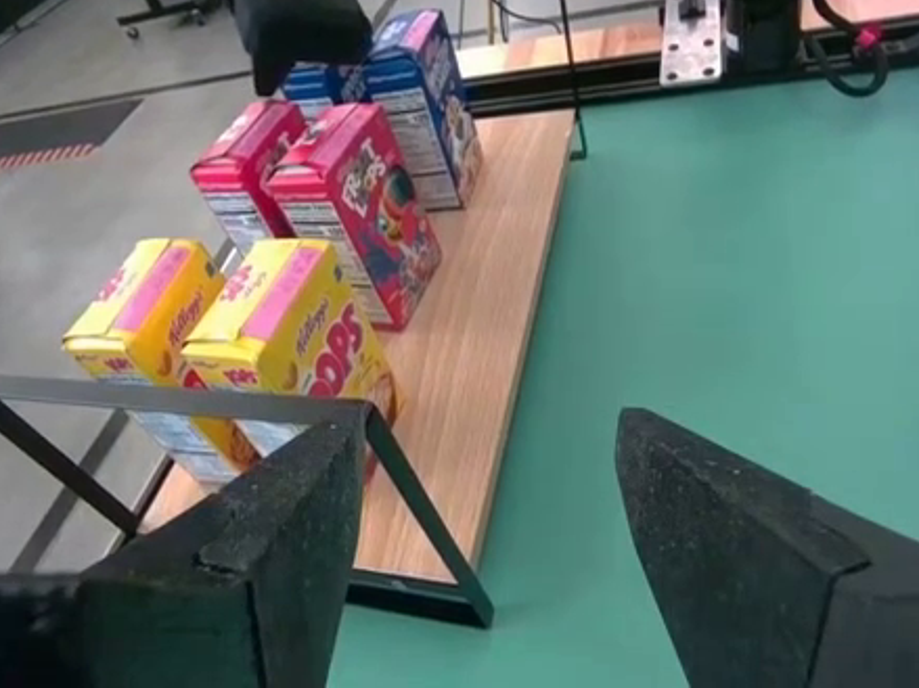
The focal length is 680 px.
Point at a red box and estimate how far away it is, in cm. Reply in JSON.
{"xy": [338, 185], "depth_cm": 36.1}
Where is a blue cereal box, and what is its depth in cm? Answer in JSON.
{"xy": [413, 80], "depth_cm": 43.2}
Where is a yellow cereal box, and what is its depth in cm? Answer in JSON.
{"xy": [124, 339], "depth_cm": 29.8}
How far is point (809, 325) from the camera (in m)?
0.40
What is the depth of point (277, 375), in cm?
28.0
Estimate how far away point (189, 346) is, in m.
0.28
